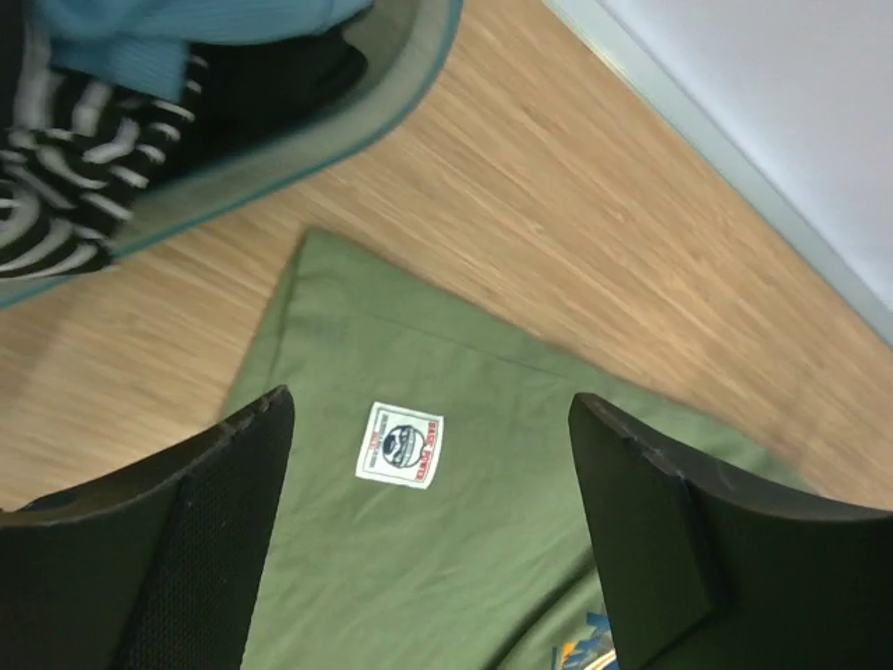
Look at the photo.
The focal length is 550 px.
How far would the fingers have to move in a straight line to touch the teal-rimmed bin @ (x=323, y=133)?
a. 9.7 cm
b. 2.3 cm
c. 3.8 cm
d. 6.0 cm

a

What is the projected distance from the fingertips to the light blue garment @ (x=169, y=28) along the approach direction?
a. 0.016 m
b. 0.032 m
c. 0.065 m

c

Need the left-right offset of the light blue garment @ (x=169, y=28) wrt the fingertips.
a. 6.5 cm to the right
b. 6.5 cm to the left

b

